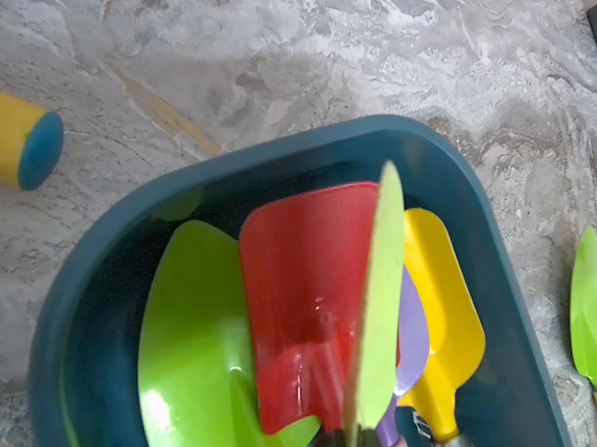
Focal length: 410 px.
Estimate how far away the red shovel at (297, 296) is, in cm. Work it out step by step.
Real span ≈ 9.1 cm
Endpoints: (280, 430), (311, 191)
Span in the image = √((311 - 280)² + (430 - 191)²) = 241 px
Depth = focal length · real span / span in the image = 410 · 9.1 / 241 = 15.5 cm
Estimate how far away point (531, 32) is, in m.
0.336
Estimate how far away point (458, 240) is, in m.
0.185
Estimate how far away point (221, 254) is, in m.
0.154
